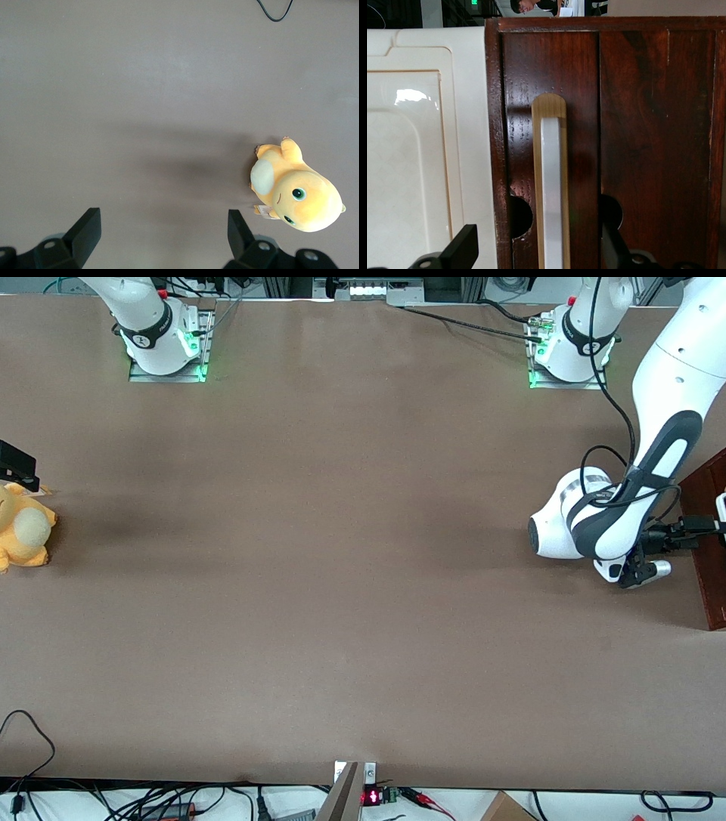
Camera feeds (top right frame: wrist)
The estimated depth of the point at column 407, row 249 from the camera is 0.22 metres.
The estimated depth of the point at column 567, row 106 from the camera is 0.20 metres.
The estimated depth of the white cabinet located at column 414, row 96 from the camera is 0.21 metres.
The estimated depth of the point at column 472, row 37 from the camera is 0.20 metres.
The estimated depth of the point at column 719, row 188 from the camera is 0.21 metres.
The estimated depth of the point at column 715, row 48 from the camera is 0.20 metres.
